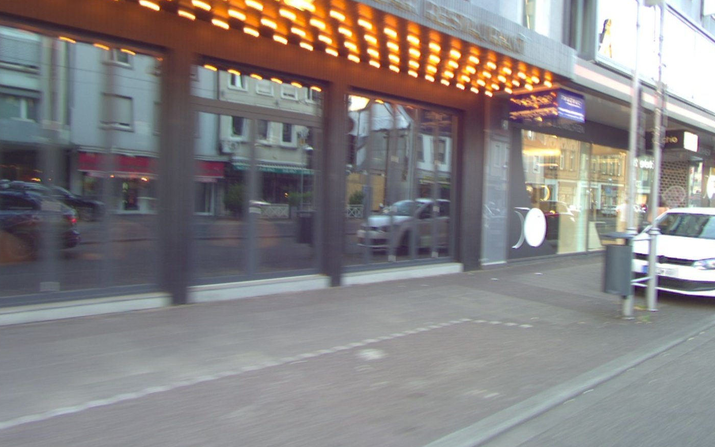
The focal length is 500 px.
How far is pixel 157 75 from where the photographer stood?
236 inches

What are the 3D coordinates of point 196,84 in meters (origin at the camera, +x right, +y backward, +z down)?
(-1.97, -6.09, -1.64)

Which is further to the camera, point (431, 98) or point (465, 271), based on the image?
point (465, 271)

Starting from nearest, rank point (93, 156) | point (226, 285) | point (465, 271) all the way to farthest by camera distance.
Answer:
point (93, 156) < point (226, 285) < point (465, 271)

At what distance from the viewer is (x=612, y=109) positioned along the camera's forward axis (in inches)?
457

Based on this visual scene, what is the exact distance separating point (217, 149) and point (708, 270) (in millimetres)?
27826

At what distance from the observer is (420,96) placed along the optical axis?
28.7 feet

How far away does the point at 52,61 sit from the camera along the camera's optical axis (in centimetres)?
526

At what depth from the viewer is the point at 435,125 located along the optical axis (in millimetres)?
9291

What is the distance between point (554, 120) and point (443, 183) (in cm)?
254

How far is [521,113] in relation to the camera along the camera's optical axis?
9.65m

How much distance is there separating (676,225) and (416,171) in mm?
5099

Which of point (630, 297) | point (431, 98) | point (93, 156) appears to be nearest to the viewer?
point (93, 156)

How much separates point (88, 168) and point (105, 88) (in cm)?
88

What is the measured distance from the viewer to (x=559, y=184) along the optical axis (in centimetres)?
1197

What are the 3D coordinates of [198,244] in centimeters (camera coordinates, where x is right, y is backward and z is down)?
(-202, -639, 26)

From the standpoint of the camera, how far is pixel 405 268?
345 inches

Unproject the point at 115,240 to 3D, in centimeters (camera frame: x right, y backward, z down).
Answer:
(-287, -597, 19)

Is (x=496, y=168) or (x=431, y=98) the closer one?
(x=431, y=98)

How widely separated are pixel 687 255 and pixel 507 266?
3550mm

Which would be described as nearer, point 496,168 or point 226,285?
point 226,285

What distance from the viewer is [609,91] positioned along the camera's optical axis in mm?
9783

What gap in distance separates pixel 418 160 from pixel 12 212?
26.8 feet
